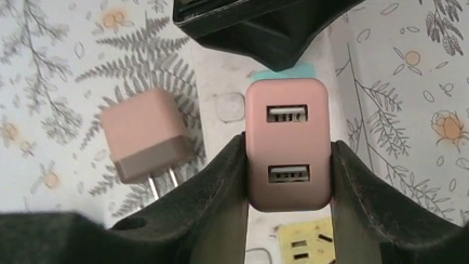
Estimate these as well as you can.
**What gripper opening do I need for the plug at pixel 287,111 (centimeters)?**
2.5

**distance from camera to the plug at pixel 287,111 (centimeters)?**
12.9

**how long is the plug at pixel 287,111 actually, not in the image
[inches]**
1.5

